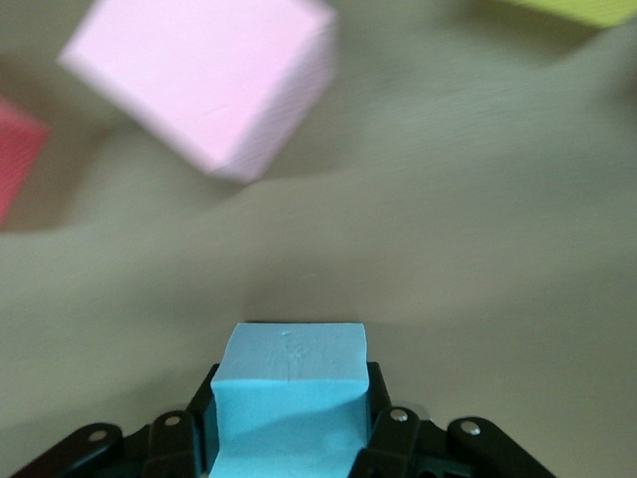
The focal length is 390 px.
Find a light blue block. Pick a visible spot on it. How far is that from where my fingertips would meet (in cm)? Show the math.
Where the fingertips would meet: pixel (295, 380), depth ≈ 16.4 cm
Light blue block: pixel (291, 382), depth ≈ 12.9 cm
Ahead = object depth − fingertip depth = 12.9 − 16.4 = -3.5 cm
Right of the fingertips ≈ 0.1 cm
Down from the fingertips ≈ -1.2 cm
Straight-line distance = √(ahead² + right² + down²) = √((-3.5)² + 0.1² + (-1.2)²) = 3.7 cm
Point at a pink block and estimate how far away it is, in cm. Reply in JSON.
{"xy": [220, 77], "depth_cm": 12.1}
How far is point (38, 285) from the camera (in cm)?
19.0
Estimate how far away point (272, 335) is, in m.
0.168
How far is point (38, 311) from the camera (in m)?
0.192
